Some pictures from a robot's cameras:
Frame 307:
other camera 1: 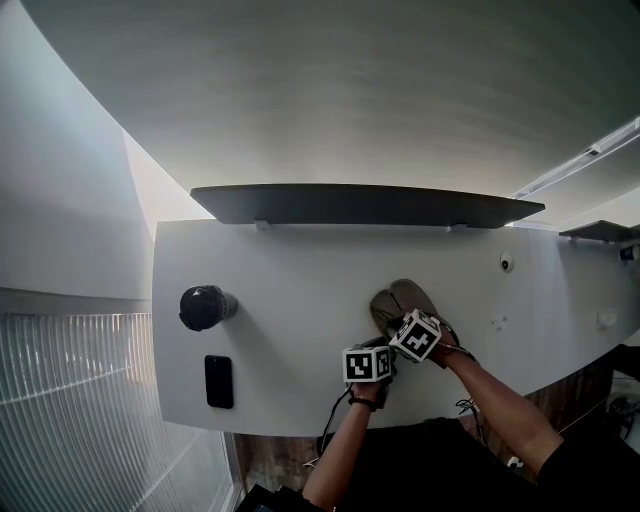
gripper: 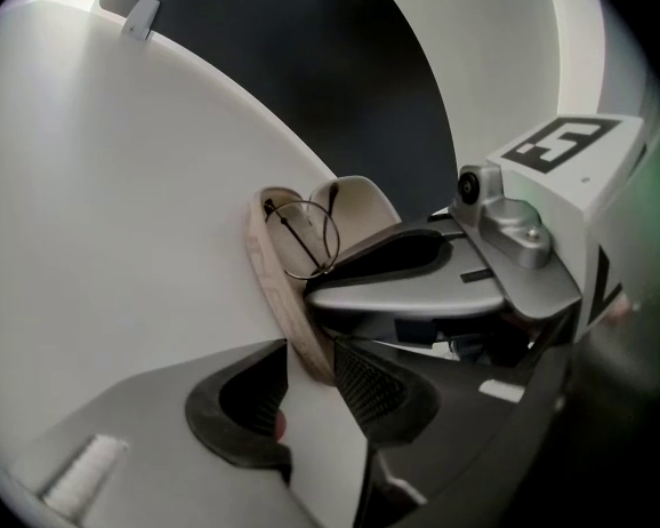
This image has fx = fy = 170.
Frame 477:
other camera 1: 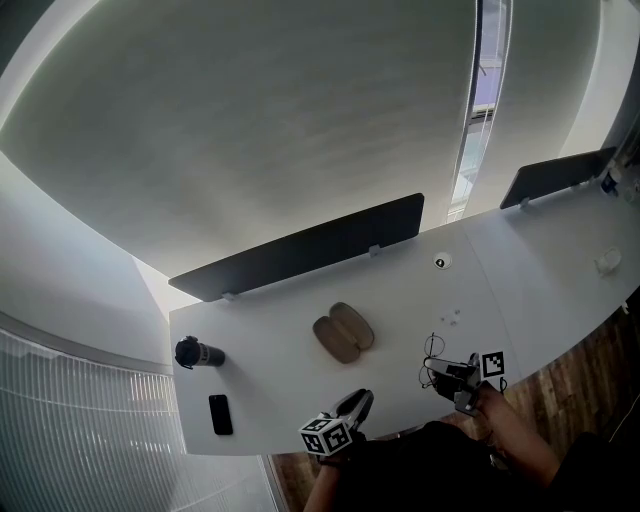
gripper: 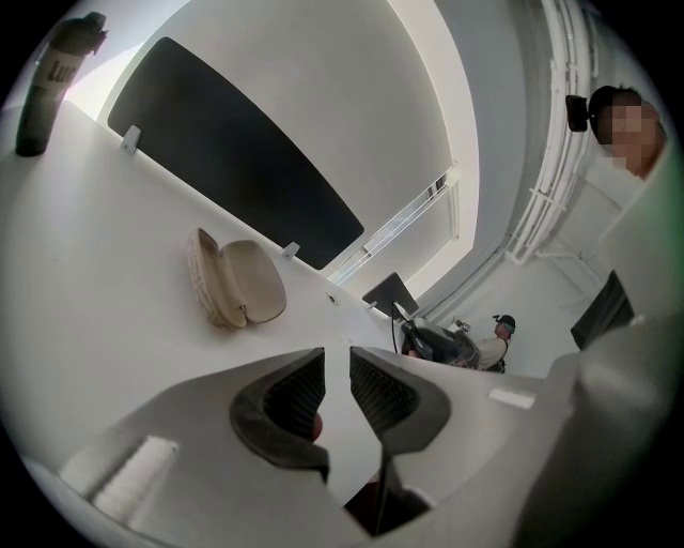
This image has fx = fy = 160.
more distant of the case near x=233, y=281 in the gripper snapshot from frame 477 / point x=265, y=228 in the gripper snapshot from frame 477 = point x=265, y=228 in the gripper snapshot from frame 477
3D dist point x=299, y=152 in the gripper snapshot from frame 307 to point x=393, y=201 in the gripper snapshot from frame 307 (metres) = 0.245
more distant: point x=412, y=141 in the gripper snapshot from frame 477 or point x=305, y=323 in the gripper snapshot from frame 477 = point x=412, y=141 in the gripper snapshot from frame 477
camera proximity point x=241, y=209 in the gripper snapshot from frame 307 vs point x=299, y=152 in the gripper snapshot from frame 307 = point x=241, y=209 in the gripper snapshot from frame 307
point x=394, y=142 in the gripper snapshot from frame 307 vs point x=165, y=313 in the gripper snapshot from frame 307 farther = point x=394, y=142 in the gripper snapshot from frame 307
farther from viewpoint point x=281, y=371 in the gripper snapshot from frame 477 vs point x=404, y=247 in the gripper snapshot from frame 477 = point x=404, y=247 in the gripper snapshot from frame 477
